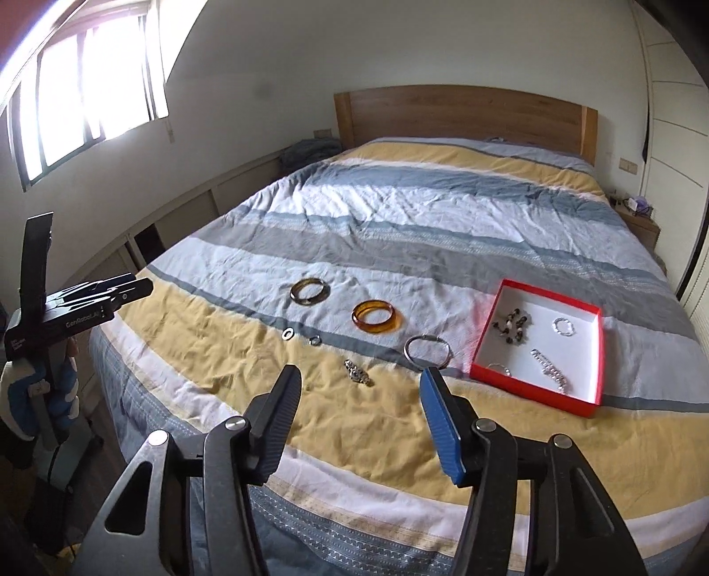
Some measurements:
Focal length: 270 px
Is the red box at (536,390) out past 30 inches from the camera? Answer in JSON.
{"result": false}
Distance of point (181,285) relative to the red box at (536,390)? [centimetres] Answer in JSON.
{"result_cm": 80}
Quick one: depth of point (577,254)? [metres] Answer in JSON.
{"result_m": 0.55}
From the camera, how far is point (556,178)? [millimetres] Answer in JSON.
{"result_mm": 1029}
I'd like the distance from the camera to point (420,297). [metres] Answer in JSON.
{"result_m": 0.49}
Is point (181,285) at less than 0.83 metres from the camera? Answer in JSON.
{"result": true}
